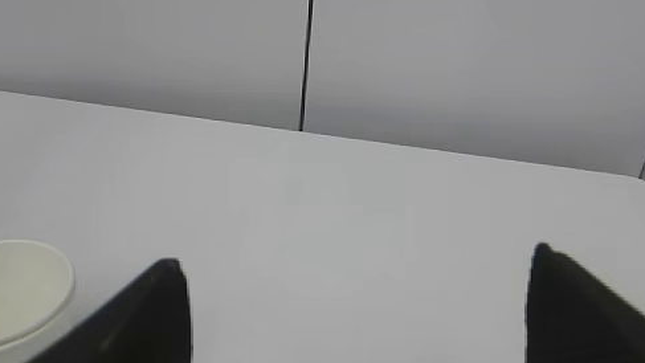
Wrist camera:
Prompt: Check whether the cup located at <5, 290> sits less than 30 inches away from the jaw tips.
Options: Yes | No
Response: Yes

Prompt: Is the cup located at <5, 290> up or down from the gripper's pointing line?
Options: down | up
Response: down

